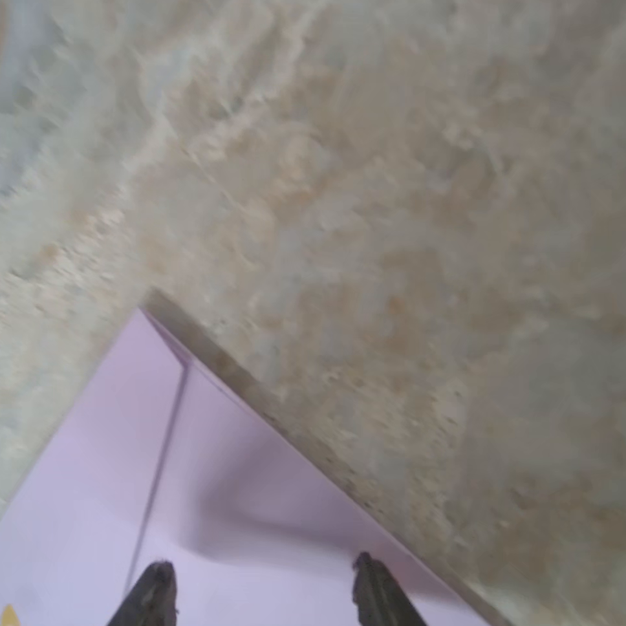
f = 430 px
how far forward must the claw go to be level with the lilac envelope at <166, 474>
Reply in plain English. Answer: The forward offset of the lilac envelope at <166, 474> from the gripper's fingertips along the gripper's pointing direction is 0.022 m.
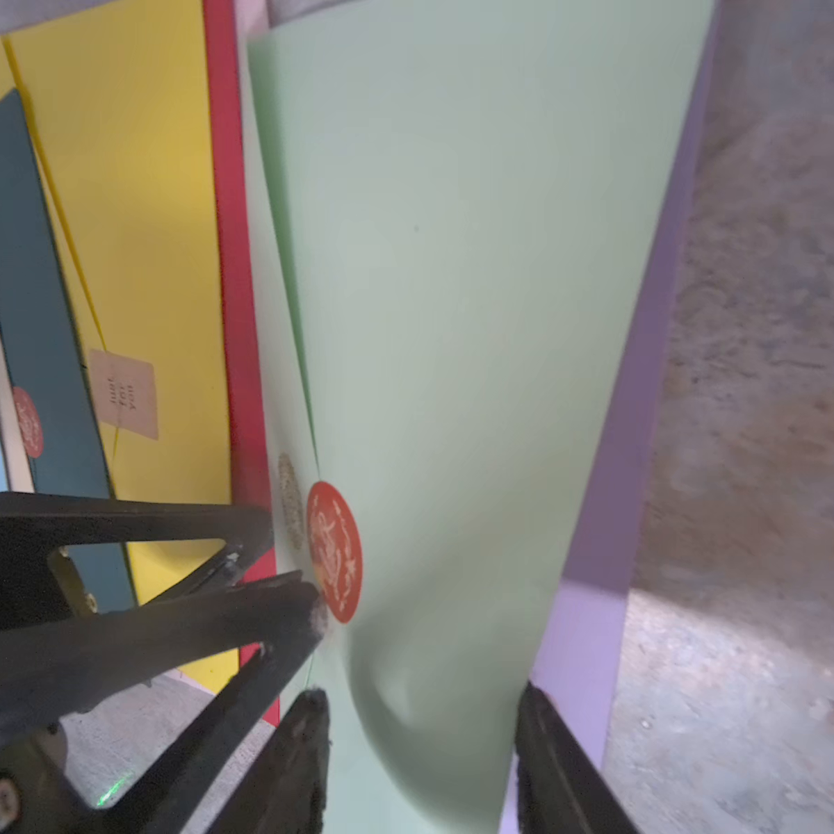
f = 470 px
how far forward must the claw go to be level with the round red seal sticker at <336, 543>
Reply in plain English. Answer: The forward offset of the round red seal sticker at <336, 543> from the gripper's fingertips along the gripper's pointing direction is 0.046 m.
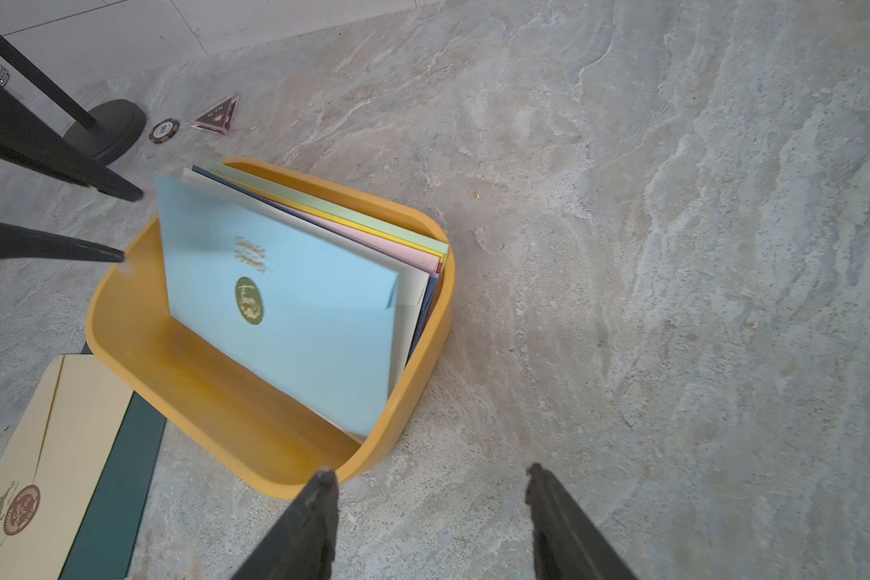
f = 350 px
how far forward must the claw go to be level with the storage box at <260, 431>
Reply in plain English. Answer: The forward offset of the storage box at <260, 431> from the gripper's fingertips along the gripper's pointing direction is 0.102 m.
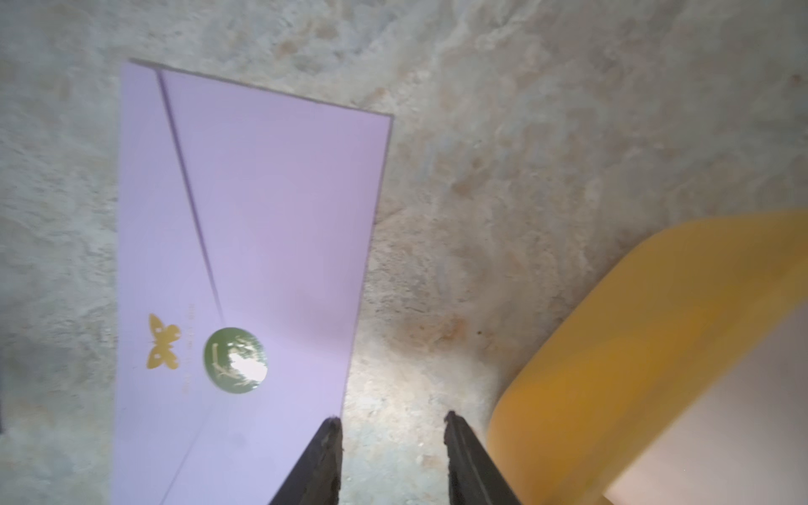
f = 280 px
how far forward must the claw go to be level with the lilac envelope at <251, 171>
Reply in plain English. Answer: The forward offset of the lilac envelope at <251, 171> from the gripper's fingertips along the gripper's pointing direction is 0.064 m.
